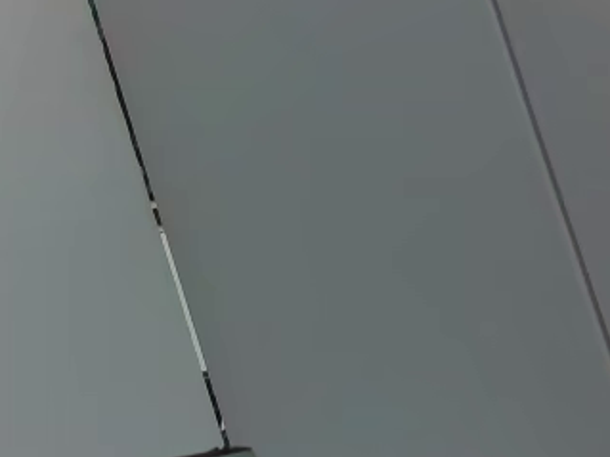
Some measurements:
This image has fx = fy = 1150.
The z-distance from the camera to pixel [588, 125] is 57.9 cm.
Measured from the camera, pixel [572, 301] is 60.9 cm away.
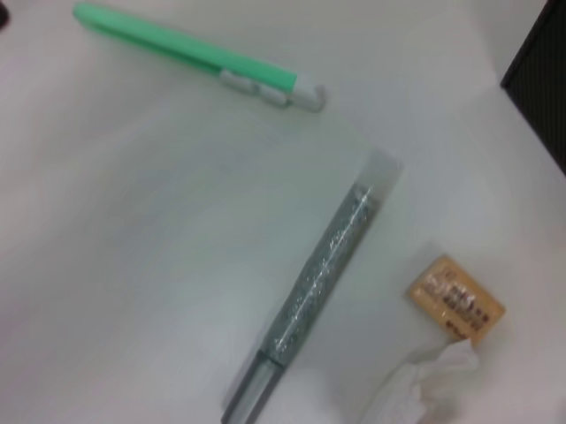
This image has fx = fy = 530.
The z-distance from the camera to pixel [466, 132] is 22.8 cm.
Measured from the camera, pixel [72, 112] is 25.7 cm away.
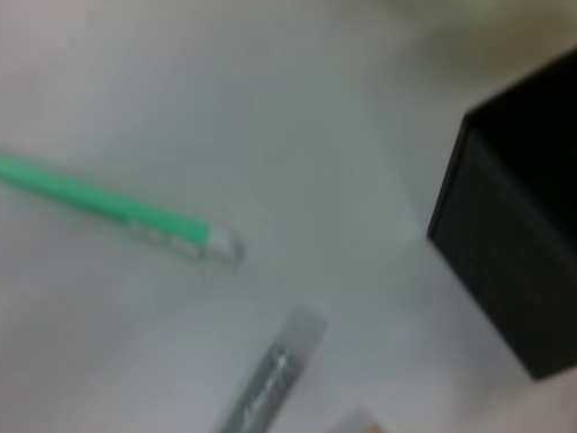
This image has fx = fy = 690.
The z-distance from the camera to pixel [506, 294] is 22.8 cm.
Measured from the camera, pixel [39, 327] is 27.8 cm away.
